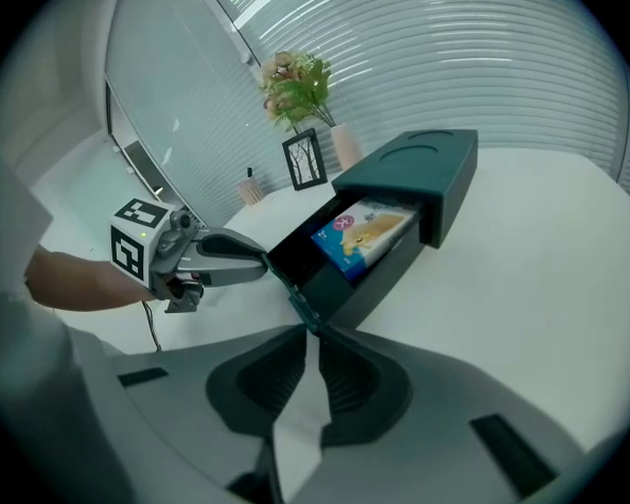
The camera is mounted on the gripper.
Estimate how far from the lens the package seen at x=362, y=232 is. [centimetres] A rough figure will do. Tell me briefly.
Depth: 17 cm.

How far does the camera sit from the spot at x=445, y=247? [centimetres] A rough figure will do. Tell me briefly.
I'd say 15 cm.

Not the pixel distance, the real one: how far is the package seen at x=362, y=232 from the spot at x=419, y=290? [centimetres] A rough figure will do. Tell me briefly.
Close to 8 cm.

